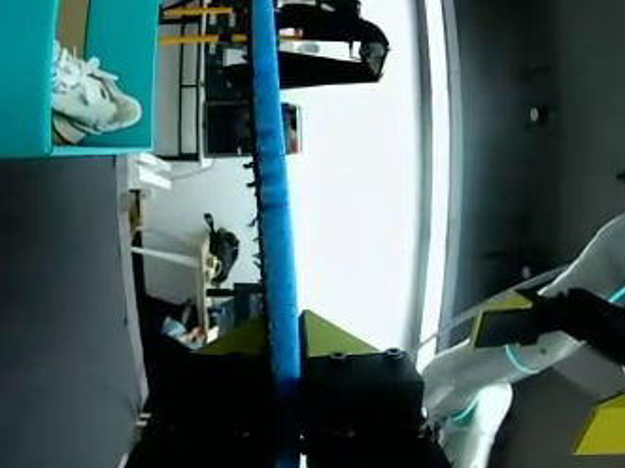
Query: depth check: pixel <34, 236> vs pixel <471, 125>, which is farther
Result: Pixel <471, 125>.
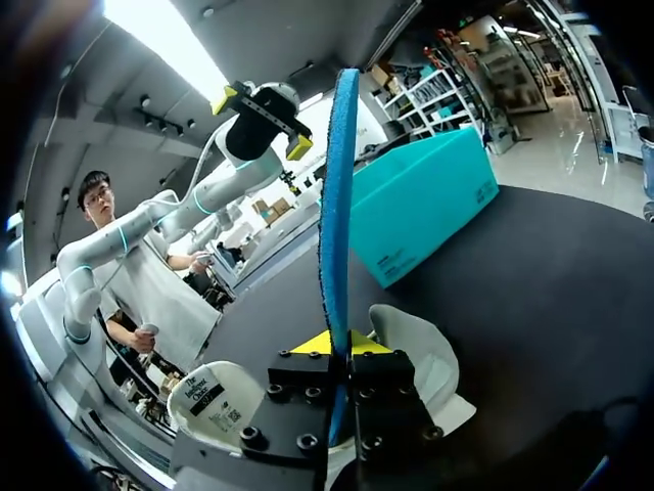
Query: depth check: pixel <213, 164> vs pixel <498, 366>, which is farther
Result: Pixel <213, 164>.
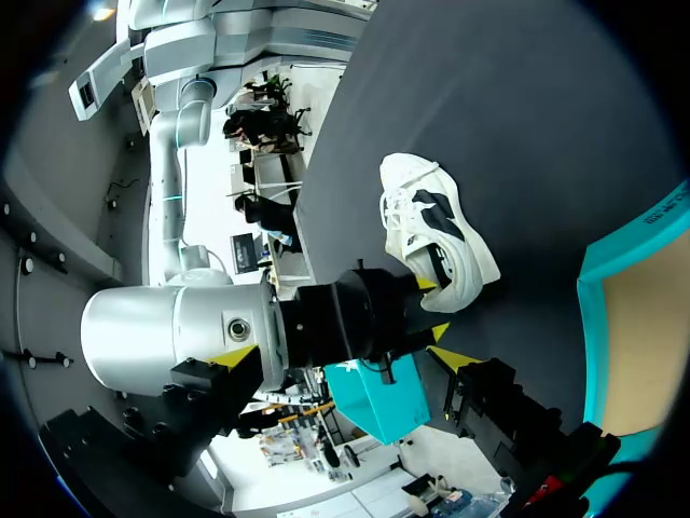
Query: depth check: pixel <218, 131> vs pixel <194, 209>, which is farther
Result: Pixel <218, 131>.
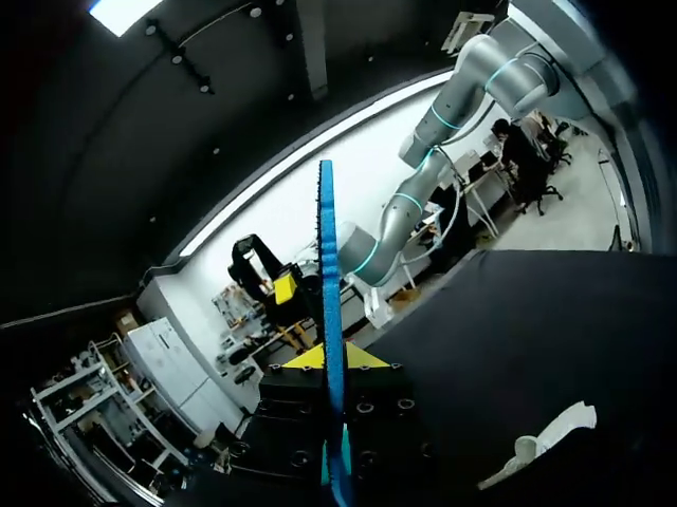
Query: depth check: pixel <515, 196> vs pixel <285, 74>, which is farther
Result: Pixel <515, 196>.
